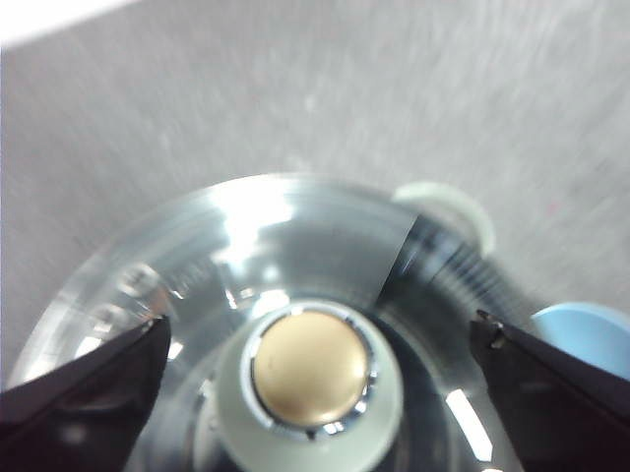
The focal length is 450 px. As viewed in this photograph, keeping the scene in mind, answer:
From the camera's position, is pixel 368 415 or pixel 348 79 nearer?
pixel 368 415

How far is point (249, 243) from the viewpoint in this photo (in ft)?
0.82

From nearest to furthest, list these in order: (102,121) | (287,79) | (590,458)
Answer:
(590,458)
(102,121)
(287,79)

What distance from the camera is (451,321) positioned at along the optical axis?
257 millimetres

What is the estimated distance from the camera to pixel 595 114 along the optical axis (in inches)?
19.88

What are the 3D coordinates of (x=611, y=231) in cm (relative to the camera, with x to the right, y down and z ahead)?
(27.1, -0.5, 42.0)

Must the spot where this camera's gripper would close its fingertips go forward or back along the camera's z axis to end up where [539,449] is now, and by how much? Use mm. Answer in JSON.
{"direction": "back", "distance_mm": 32}

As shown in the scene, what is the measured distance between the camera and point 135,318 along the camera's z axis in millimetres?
230

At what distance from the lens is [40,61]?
504 mm

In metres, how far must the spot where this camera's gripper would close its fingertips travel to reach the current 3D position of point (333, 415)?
0.03

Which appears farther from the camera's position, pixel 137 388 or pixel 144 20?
pixel 144 20

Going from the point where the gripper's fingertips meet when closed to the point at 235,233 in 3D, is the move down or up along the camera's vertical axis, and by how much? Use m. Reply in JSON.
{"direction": "up", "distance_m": 0.029}

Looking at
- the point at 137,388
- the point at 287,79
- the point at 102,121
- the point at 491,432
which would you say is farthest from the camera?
the point at 287,79

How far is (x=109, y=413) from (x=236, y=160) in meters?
0.36

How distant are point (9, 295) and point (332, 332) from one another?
12.85 inches

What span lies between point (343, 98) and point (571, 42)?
321 mm

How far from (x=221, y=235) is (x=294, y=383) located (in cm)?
11.5

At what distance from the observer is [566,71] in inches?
21.41

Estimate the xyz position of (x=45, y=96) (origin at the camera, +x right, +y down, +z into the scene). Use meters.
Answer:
(-0.294, -0.149, 0.477)

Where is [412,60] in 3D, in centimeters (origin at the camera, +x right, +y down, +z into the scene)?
(10.9, -21.3, 54.2)

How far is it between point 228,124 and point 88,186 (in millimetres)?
148

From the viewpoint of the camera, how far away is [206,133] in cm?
46.0

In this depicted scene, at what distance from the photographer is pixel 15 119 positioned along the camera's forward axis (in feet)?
1.50

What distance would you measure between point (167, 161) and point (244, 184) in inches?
8.64

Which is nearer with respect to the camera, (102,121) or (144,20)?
(102,121)

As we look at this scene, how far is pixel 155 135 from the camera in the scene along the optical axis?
45.5cm

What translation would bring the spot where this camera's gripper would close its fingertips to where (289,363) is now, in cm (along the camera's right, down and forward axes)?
(-1.1, 1.6, 1.9)
